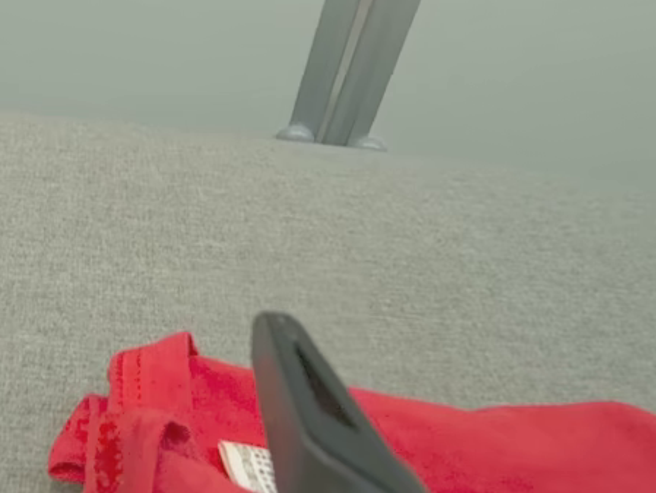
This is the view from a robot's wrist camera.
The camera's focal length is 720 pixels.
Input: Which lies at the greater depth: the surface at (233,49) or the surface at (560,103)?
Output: surface at (560,103)
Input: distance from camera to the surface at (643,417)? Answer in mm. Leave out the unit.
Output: 242
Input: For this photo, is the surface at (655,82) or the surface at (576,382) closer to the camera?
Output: surface at (576,382)
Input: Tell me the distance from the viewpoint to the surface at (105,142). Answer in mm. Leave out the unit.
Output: 339
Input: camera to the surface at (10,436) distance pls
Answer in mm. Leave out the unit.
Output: 178
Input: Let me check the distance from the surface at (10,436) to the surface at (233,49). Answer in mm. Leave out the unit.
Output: 529
